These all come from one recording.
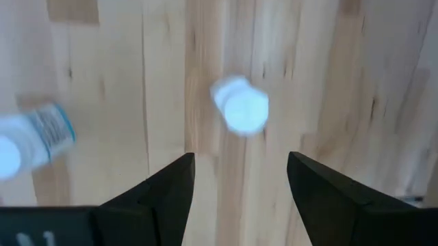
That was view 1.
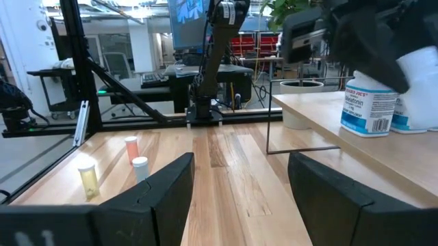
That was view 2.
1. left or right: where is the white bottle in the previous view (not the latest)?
left
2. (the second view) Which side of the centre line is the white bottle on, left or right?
right
